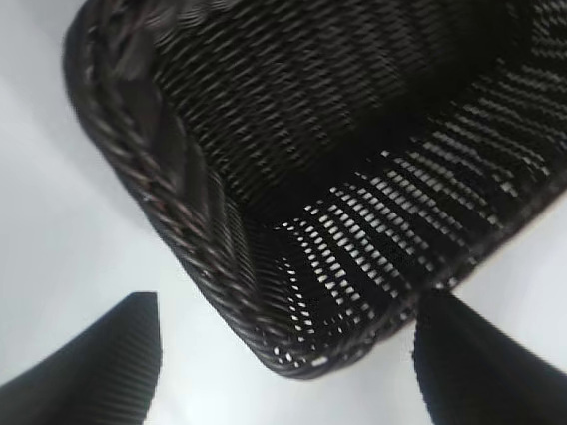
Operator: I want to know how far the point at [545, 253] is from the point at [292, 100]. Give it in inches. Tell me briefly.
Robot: The real-world distance between the point at [545, 253] and the point at [292, 100] is approximately 10.3 inches.
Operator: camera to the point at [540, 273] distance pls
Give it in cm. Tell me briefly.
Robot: The range from the camera to the point at [540, 273] is 41.9 centimeters.
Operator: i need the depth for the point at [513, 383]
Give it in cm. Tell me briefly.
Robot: Looking through the camera, the point at [513, 383] is about 7.8 centimeters away.
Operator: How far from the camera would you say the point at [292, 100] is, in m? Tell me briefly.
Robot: In this image, the depth of the point at [292, 100] is roughly 0.286 meters.
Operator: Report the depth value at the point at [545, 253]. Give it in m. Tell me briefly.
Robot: The distance between the lens and the point at [545, 253] is 0.414 meters.
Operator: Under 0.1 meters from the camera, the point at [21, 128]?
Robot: No
